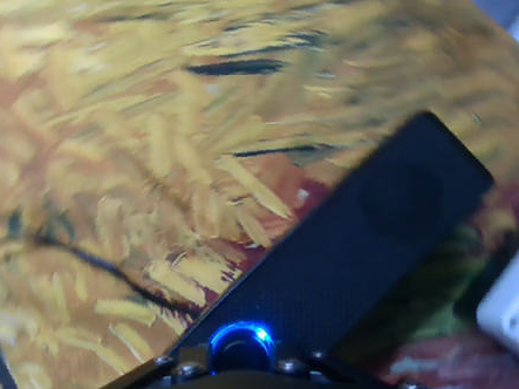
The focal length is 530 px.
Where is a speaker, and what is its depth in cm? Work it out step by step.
Position in the image: (412, 192)
Edge pixels: (296, 227), (372, 306)
Size in pixels = sqrt((372 - 296)**2 + (306 - 227)**2) = 110 px
Physical size ~ 5.4 cm
Distance from the camera = focal length * physical size / size in pixels = 530 * 5.4 / 110 = 26.0 cm
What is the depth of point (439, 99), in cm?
32.5
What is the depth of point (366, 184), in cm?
26.3
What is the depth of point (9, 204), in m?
0.317
